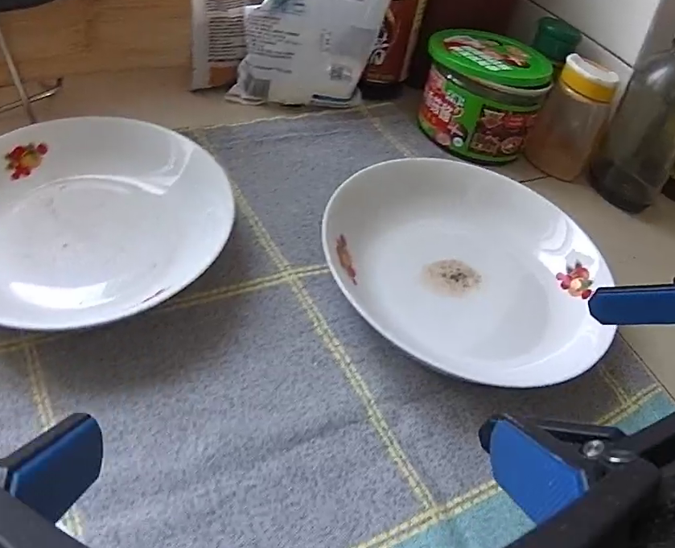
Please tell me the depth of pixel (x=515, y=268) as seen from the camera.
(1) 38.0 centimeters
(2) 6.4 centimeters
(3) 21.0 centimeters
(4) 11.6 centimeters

1

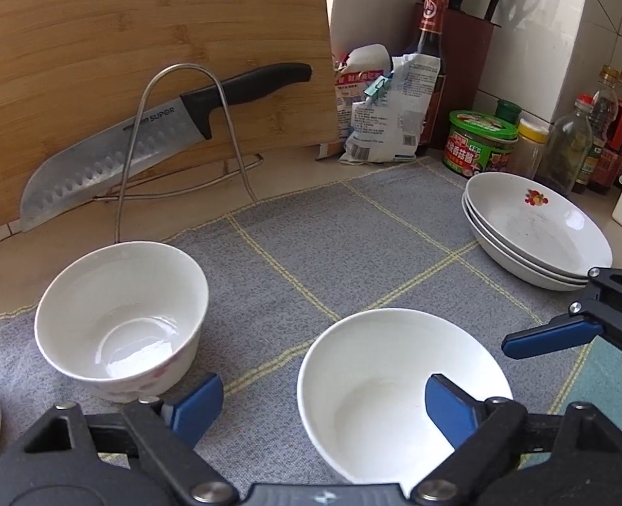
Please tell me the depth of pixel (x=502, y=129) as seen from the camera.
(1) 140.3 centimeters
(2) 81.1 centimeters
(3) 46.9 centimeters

3

